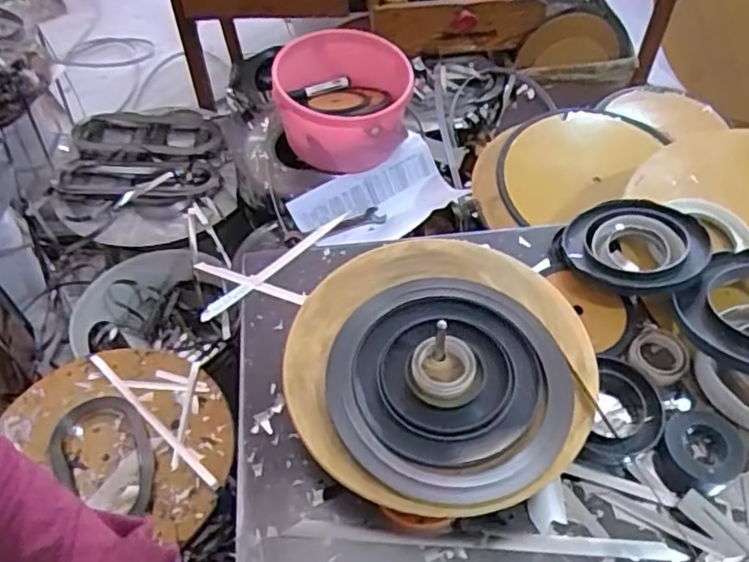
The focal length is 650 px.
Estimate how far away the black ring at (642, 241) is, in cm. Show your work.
Endpoints: (556, 247), (711, 247)
Physical size ≈ 17.6 cm
Size in pixels = 711 - 556 = 155 px
Distance from the camera = focal length · physical size / size in pixels = 650 · 17.6 / 155 = 73.8 cm
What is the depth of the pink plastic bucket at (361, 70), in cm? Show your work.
Endpoints: (339, 28), (339, 174)
Physical size ≈ 24.1 cm
Size in pixels = 174 - 28 = 146 px
Distance from the camera = focal length · physical size / size in pixels = 650 · 24.1 / 146 = 107.3 cm
